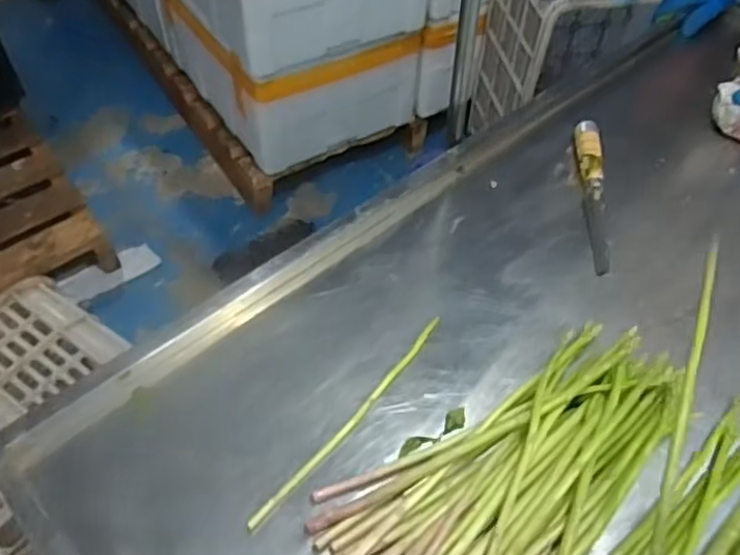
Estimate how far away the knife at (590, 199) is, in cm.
76.4
